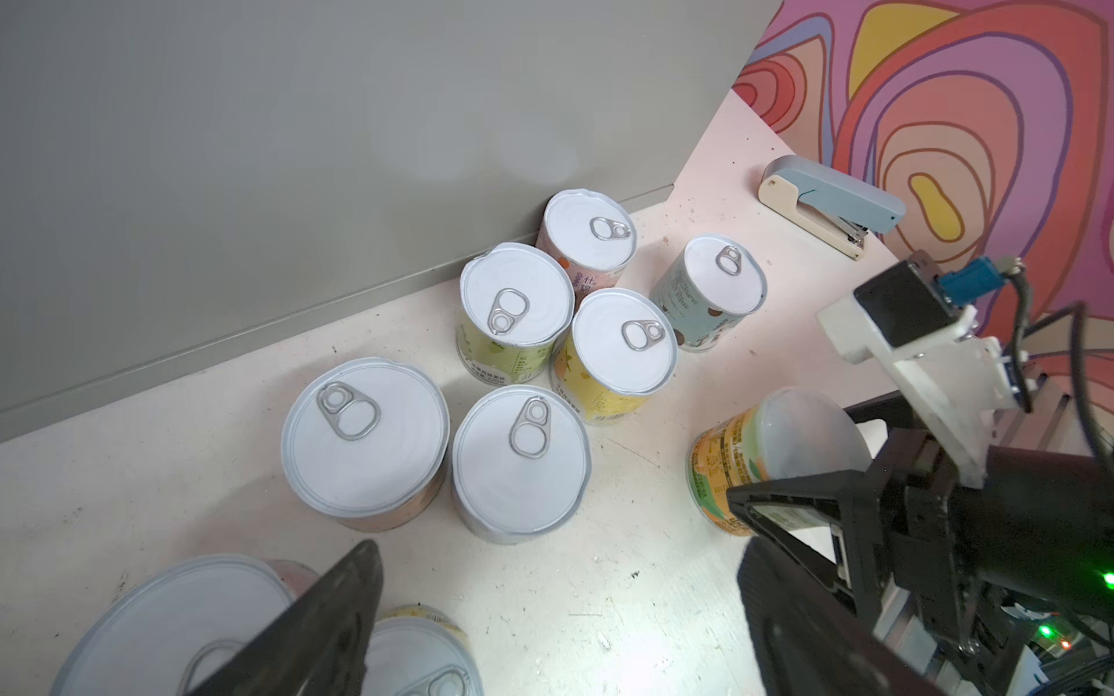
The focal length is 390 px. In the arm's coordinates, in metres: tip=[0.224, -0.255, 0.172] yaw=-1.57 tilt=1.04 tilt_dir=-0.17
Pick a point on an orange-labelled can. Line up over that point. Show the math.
Orange-labelled can: pixel (778, 445)
Spot straight below the gripper: (480, 586)
Gap right in the picture ≈ 0.154 m
Gap up in the picture ≈ 0.063 m
Picture right, in the arm's axes = (cos(yaw), sin(yaw)) = (cos(-1.57), sin(-1.57)) = (0.001, -1.000)
Picture up, in the arm's axes = (-sin(yaw), cos(yaw)) = (1.000, 0.001)
Move = gap right × picture right + gap up × picture up = 0.154 × (0.001, -1.000) + 0.063 × (1.000, 0.001) = (0.063, -0.154) m
New position = tip + move = (0.224, -0.255) + (0.063, -0.154) = (0.287, -0.409) m
Length of the move = √(0.063² + (-0.154)²) = 0.166 m
Lined up before moving (within 0.02 m)? 0.166 ≥ 0.02, so no
